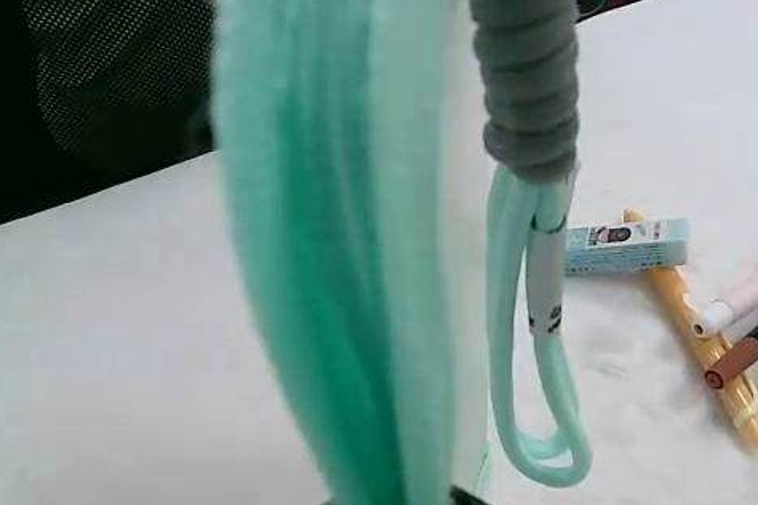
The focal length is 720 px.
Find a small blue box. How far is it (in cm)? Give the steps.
Position in the image: (624, 246)
Opposite edges: (623, 223), (629, 272)
Span in pixels = √((629 - 623)² + (272 - 223)²) = 49 px
Physical span ≈ 2.2 cm
Depth = focal length · physical span / span in pixels = 720 · 2.2 / 49 = 32.3 cm
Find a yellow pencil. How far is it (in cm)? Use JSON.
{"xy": [712, 349], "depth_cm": 28.6}
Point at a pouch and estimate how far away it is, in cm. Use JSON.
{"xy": [330, 205], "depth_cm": 9.4}
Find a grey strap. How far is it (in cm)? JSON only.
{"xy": [528, 61], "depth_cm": 9.8}
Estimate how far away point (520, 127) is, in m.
0.104
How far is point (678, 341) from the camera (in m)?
0.303
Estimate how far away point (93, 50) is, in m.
0.557
